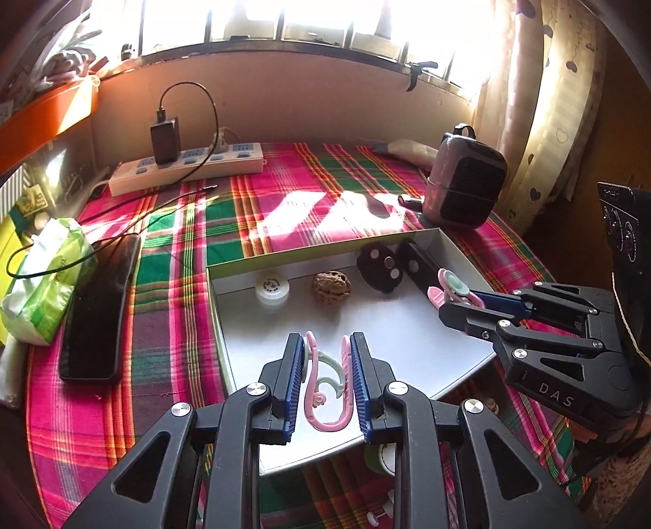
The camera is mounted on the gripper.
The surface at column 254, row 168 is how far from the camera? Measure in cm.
Around 34 centimeters.
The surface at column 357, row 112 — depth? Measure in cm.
Around 46 centimeters.
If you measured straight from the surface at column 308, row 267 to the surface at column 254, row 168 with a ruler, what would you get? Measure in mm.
Around 213 millimeters.
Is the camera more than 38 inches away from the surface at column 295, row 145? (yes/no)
No.
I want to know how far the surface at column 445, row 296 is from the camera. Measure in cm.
Around 15 centimeters.
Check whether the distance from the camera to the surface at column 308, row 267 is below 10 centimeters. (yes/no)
No.
